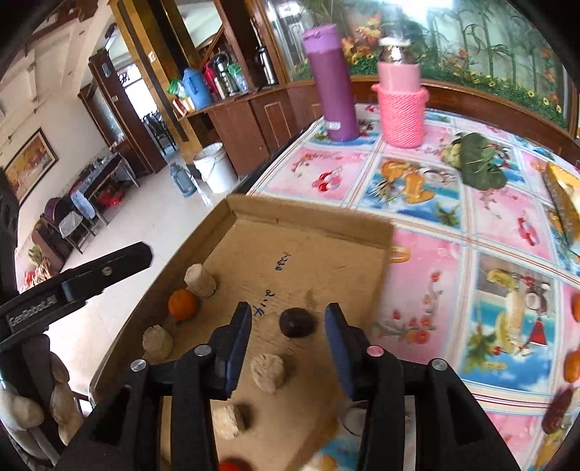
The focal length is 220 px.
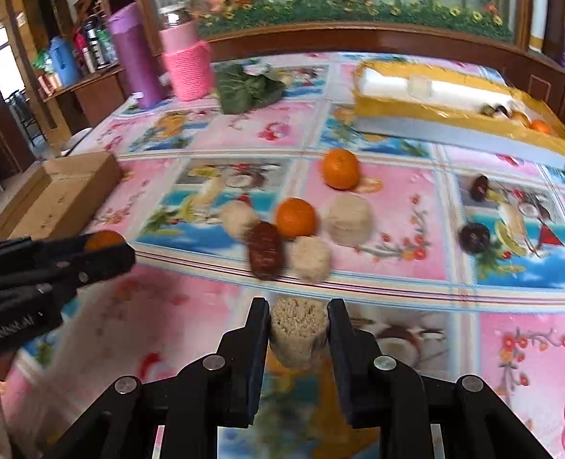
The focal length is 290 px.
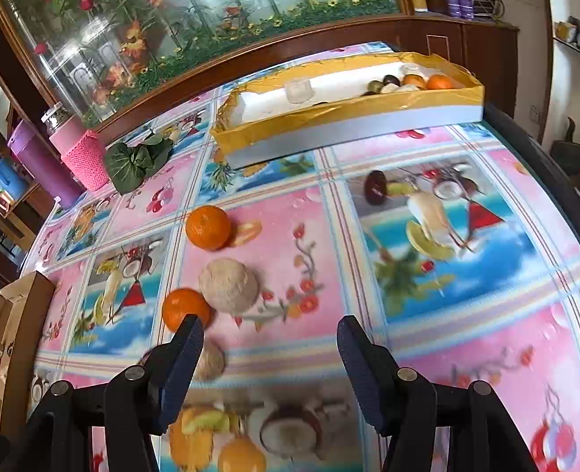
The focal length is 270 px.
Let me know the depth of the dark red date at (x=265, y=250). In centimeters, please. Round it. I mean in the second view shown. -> 19
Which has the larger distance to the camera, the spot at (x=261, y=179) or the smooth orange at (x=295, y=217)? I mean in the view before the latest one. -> spot at (x=261, y=179)
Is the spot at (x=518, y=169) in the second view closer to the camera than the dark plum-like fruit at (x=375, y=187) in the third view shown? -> Nope.
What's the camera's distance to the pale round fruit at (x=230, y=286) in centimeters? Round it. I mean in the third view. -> 16
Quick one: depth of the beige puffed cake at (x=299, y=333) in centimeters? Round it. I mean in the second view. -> 11
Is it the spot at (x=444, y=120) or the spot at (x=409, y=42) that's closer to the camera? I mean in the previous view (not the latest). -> spot at (x=444, y=120)
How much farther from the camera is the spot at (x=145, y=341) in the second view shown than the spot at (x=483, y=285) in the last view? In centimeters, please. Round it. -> 5
